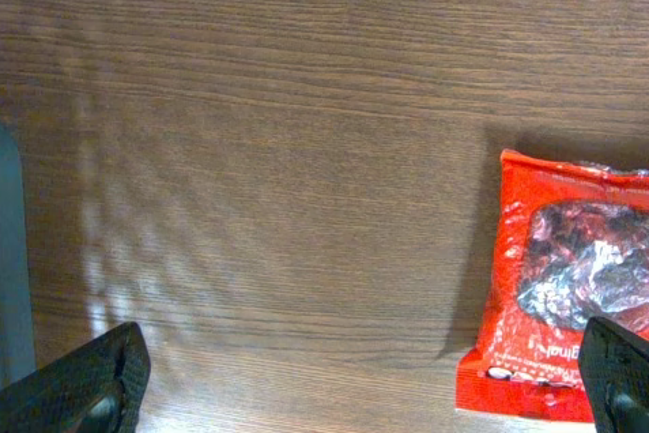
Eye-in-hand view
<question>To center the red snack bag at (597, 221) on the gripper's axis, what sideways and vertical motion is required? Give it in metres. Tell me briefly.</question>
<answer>Move 0.127 metres to the right and 0.051 metres down.</answer>
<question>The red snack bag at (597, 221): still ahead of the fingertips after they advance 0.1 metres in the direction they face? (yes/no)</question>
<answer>Yes.</answer>
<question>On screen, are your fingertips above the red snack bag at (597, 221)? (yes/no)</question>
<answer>No.</answer>
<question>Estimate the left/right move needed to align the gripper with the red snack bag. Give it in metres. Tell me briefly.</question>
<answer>Just about 0.127 metres to the right.</answer>
